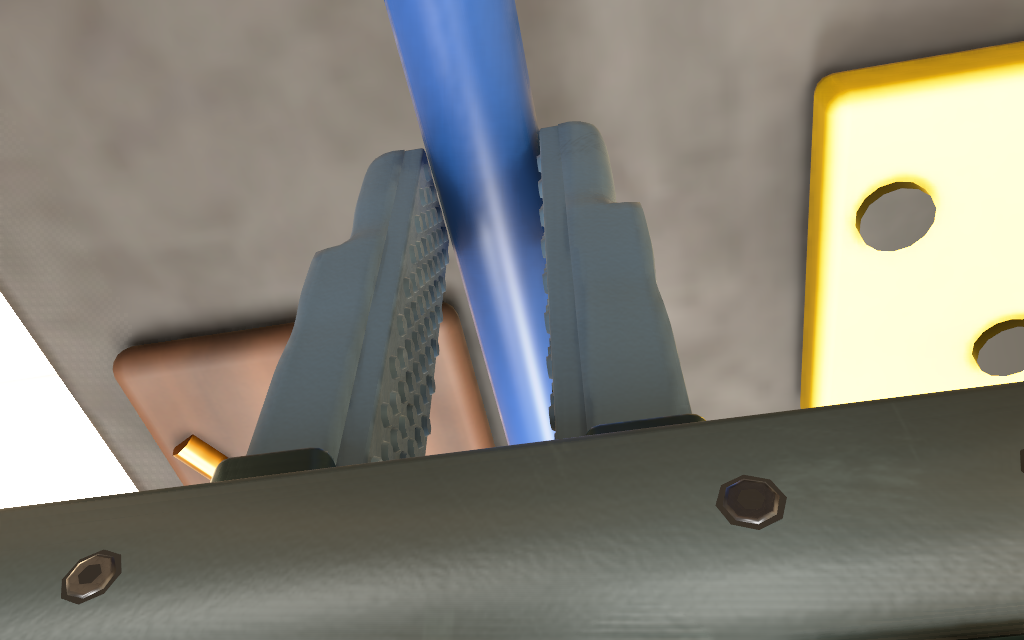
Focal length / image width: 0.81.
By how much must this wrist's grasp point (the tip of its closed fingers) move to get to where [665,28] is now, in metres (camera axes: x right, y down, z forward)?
(0.047, -0.059, 0.089)

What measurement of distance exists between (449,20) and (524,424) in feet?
0.279

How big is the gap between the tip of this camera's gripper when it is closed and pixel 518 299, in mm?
21

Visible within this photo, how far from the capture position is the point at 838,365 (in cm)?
29.0

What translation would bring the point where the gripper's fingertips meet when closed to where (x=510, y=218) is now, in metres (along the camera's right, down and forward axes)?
(0.003, 0.007, -0.007)

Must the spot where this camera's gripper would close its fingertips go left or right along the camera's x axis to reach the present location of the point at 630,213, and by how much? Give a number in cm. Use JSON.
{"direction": "right", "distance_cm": 2.0}

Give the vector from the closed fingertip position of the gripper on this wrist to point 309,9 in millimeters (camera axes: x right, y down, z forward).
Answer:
(-53, -63, 85)

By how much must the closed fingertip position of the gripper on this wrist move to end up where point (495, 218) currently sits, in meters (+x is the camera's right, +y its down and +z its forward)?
(0.001, 0.007, -0.007)

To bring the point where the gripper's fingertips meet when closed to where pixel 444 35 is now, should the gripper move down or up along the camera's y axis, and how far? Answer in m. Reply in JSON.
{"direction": "up", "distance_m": 0.018}

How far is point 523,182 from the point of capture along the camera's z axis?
14.2cm

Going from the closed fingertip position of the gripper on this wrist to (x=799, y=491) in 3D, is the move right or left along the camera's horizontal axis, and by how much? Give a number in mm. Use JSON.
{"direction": "right", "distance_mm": 24}

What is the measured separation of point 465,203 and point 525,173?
0.037 feet

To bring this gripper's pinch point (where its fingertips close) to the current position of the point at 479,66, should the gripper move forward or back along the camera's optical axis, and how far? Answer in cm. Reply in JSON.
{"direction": "back", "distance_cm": 2.3}

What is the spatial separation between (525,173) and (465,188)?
0.011 metres

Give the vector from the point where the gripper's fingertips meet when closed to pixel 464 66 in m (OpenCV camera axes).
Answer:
(-0.004, -0.014, -0.023)

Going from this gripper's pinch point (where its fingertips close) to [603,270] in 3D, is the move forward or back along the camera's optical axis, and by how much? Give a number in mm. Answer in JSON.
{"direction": "back", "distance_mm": 45}

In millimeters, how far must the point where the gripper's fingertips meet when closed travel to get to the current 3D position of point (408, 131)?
117

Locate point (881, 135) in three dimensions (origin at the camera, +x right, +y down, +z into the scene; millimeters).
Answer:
(104, -52, 237)

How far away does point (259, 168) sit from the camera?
10.50 inches

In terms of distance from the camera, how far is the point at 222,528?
2.62 inches
